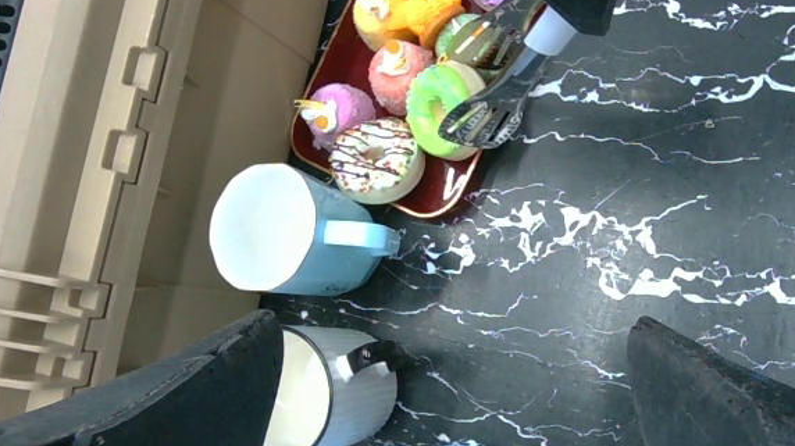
### Would you be wrong to say the tan toolbox near (53, 284) is in neither the centre nor the right of the picture?
(A) no (B) yes
A

### If a detector's box slid from the light-blue mug near (298, 245) onto the green donut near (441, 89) by mistake, did it slide left or right?
(A) left (B) right
B

### To drag a cursor across this photo from the green donut to the light-blue mug near (298, 245), which way would you move the mouse, right or left?
(A) right (B) left
B

